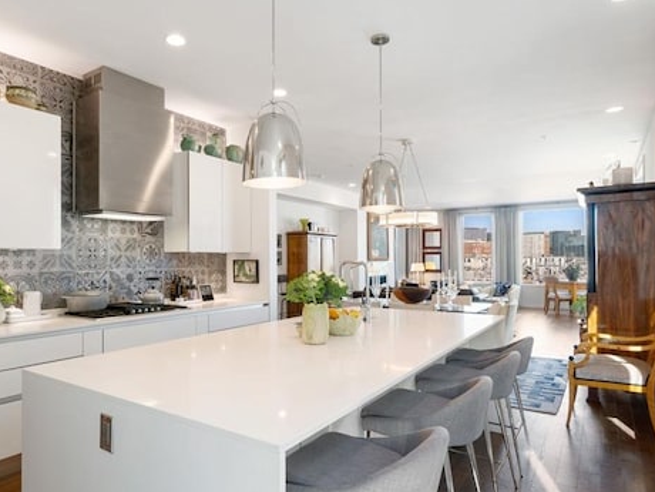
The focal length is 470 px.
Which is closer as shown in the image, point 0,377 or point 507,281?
point 0,377

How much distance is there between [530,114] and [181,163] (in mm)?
3438

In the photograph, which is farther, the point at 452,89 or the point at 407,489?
the point at 452,89

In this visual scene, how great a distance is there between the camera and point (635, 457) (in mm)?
3086

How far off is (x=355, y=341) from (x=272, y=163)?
986 mm

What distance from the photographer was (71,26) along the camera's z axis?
9.00 feet

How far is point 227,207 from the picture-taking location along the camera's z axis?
466cm

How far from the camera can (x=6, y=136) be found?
9.15 ft

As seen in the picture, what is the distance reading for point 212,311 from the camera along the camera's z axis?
401 centimetres

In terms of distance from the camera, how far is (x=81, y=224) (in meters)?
3.58

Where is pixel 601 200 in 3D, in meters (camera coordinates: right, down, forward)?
(2.30, -0.38, 4.22)

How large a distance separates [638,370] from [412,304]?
214 cm

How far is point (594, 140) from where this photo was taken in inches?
236

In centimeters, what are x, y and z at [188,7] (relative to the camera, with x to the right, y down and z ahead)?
(-79, -135, 260)

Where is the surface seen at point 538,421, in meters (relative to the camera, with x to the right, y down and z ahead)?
(1.61, 1.35, 3.74)

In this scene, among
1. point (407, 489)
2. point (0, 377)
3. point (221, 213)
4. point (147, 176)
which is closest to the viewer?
point (407, 489)

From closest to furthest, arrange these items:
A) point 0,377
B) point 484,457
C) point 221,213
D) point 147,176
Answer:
point 0,377
point 484,457
point 147,176
point 221,213

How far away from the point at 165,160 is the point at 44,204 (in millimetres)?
1161

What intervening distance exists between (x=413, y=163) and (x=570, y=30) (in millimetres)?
3952

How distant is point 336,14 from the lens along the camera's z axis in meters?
2.75

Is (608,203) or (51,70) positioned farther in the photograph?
(608,203)

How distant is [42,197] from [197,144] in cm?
179

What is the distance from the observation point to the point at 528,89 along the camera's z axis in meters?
4.12
